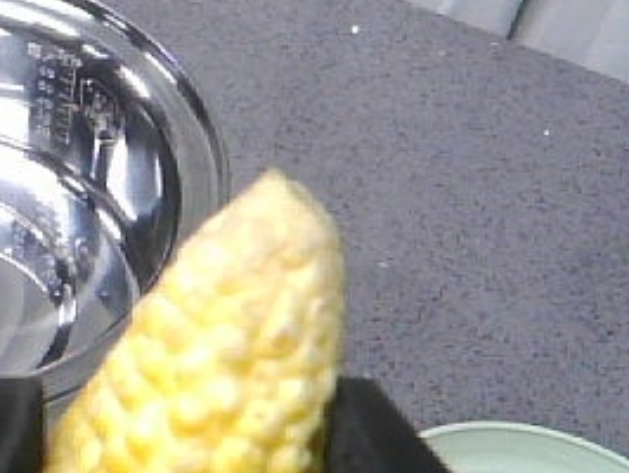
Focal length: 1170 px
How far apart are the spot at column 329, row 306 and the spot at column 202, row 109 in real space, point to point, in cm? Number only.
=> 35
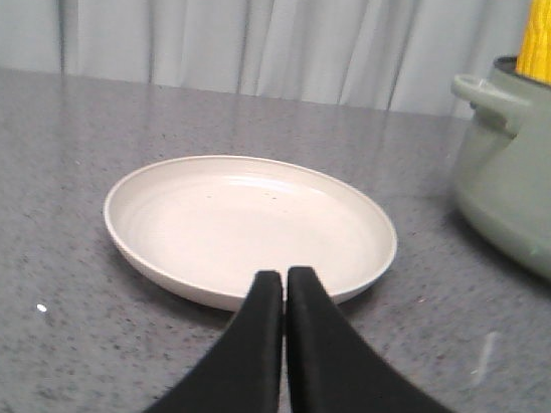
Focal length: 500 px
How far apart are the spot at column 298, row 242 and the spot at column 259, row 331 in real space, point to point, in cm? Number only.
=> 25
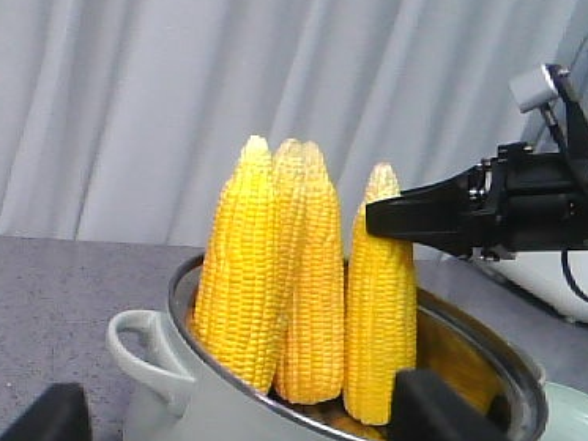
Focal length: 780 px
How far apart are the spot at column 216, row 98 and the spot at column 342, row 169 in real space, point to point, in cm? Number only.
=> 20
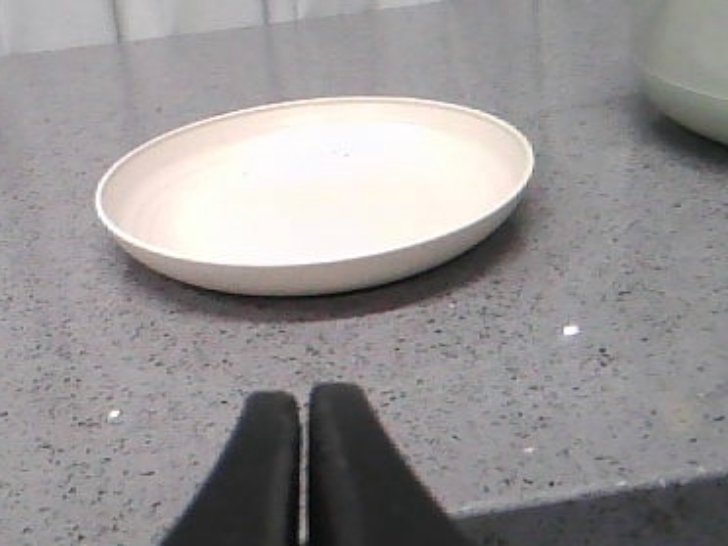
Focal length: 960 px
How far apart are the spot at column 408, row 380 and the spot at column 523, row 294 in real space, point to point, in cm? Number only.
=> 7
